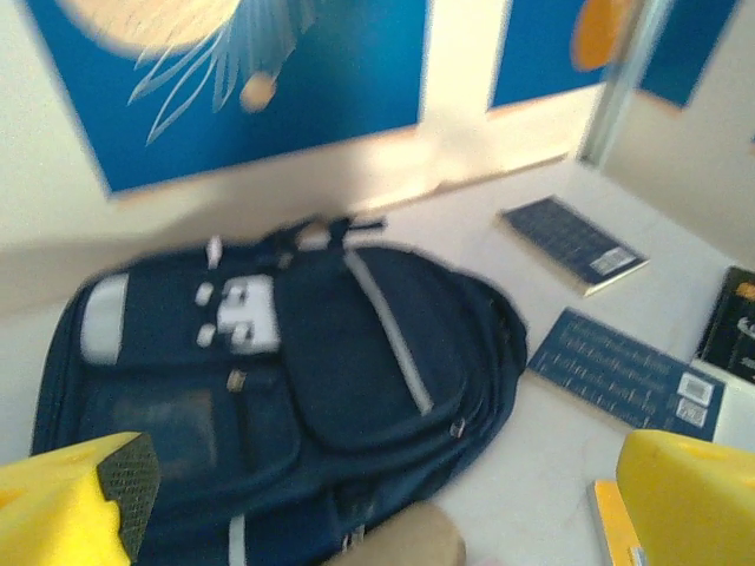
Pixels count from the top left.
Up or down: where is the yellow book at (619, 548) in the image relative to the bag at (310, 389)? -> down
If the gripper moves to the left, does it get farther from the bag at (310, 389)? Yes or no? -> no
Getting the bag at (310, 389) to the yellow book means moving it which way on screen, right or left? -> right
